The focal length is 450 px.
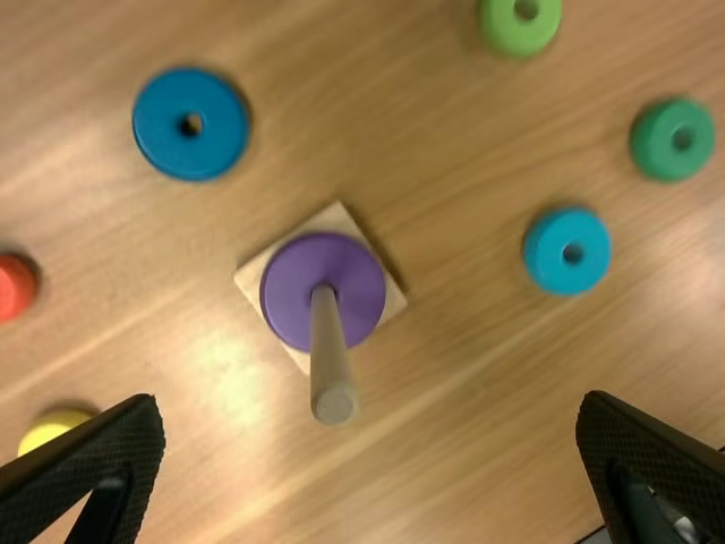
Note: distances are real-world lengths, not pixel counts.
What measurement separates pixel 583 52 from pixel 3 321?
16.52 inches

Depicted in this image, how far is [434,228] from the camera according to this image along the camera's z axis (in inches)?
12.31

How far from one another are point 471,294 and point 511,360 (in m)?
0.06

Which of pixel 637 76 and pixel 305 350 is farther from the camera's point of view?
pixel 637 76

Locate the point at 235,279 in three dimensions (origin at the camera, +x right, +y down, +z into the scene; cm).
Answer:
(-8.5, 0.6, 28.6)

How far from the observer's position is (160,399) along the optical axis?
30.2cm

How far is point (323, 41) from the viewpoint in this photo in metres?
0.28

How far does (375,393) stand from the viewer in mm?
324

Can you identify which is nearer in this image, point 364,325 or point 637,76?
point 364,325

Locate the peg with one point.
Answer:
(329, 357)

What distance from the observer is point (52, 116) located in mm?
268

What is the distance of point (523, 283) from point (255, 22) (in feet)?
0.84

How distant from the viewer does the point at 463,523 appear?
0.35 meters

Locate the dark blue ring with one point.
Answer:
[164,127]

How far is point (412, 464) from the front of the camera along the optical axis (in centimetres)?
33.6

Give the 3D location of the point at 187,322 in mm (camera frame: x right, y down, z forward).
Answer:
(-120, 35, 298)

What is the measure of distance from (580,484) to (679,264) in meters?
0.19

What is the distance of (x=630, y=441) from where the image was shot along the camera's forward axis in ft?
0.22
